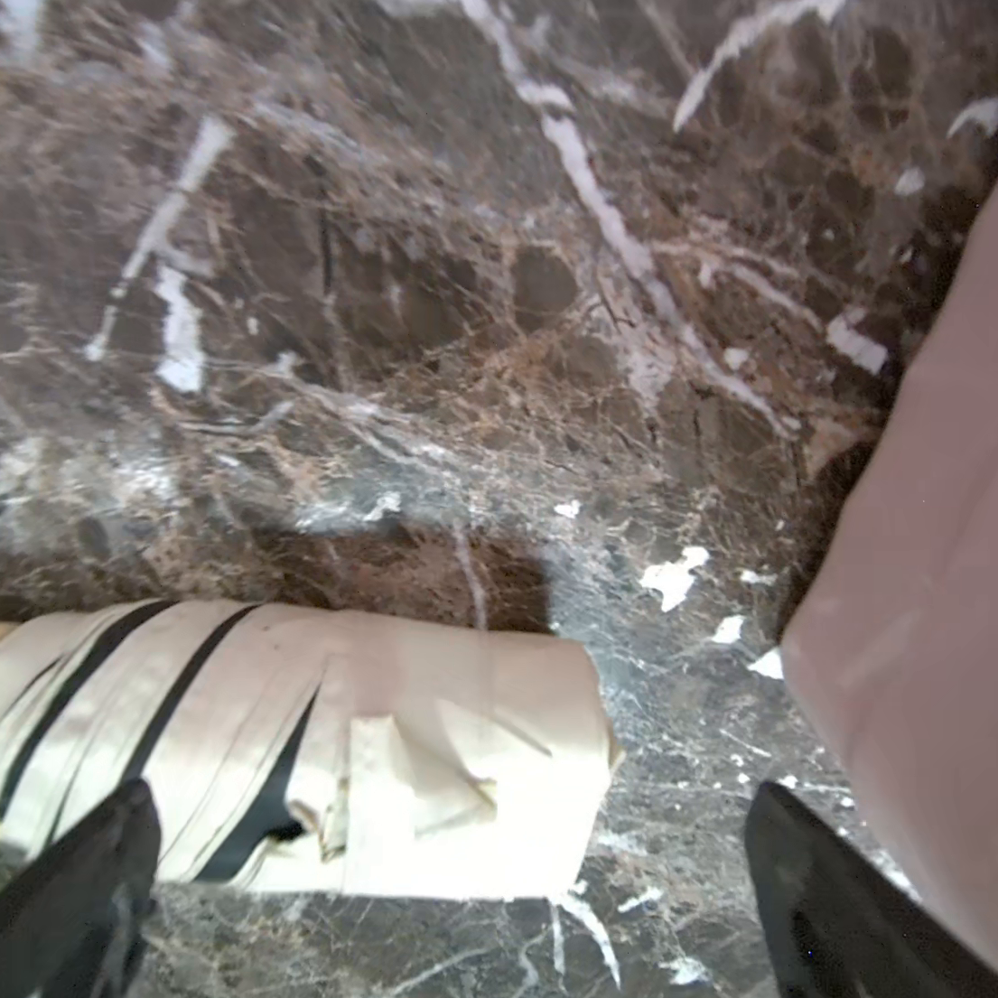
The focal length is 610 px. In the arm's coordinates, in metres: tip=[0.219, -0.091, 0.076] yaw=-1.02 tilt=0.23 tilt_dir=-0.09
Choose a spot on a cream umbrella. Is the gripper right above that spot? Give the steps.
Cream umbrella: at (400, 726)
Where the gripper would land: (431, 701)
Error right in the picture ≈ -0.006 m
Error up in the picture ≈ -0.002 m
Picture right, in the arm's axes = (cos(yaw), sin(yaw)) = (cos(-1.02), sin(-1.02)) = (0.523, -0.852)
Picture up, in the arm's axes = (-sin(yaw), cos(yaw)) = (0.852, 0.523)
Move = error right · picture right + error up · picture up = -0.006 · (0.523, -0.852) + (-0.002) · (0.852, 0.523) = (-0.005, 0.004) m
New position = tip + move = (0.219, -0.091) + (-0.005, 0.004) = (0.214, -0.087) m
Length of the move = √((-0.005)² + 0.004²) = 0.006 m
Lined up (within 0.02 m)? 0.006 < 0.02, so yes
